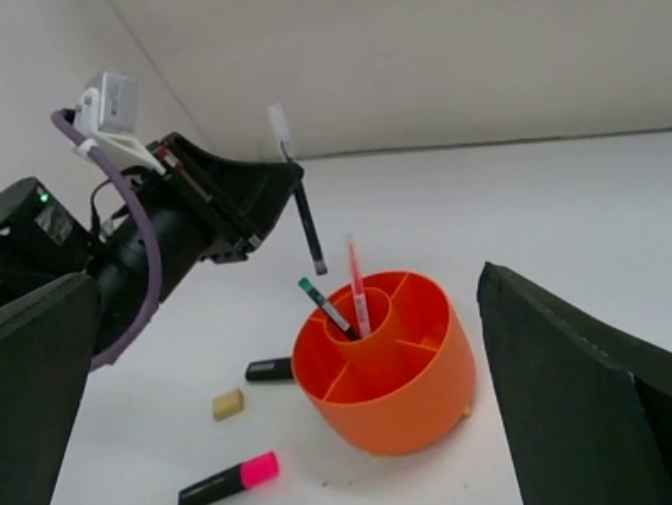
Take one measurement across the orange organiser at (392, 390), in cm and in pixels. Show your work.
True size ≈ 13.3 cm
Opposite edges: (321, 411), (458, 321)
Apparent size = √((458 - 321)² + (411 - 321)²) = 164 px
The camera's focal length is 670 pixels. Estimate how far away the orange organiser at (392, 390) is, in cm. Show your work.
Distance = focal length · true size / apparent size = 670 · 13.3 / 164 = 54.3 cm
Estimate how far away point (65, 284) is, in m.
0.13
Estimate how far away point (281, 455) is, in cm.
63.7
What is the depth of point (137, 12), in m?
1.09
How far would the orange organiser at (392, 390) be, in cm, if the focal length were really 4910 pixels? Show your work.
Distance = focal length · true size / apparent size = 4910 · 13.3 / 164 = 398.2 cm
